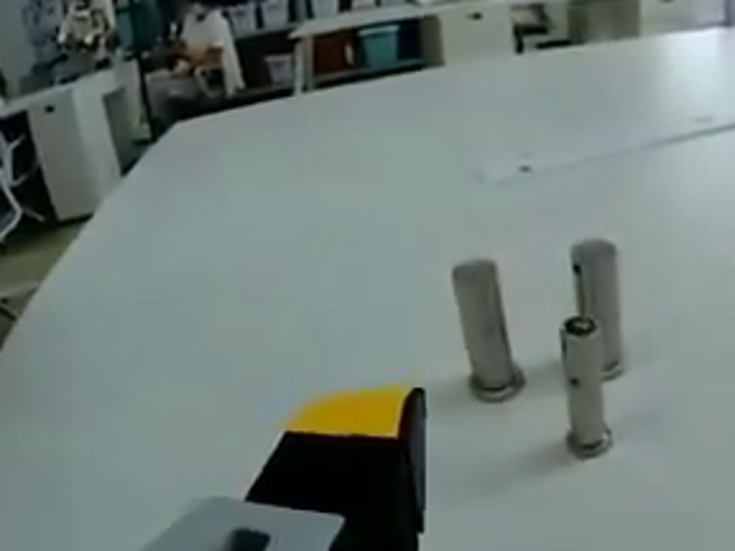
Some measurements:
Operator: From this vantage point, how far off is the surface at (427, 88) in inches?
Robot: 33.4
Operator: Need the camera-distance difference: the surface at (371, 42) minus the surface at (521, 422). Measure in inches.
Robot: 169.9
Operator: Which is more close to camera, the surface at (325, 62) or the surface at (407, 327)?
Robot: surface at (407, 327)
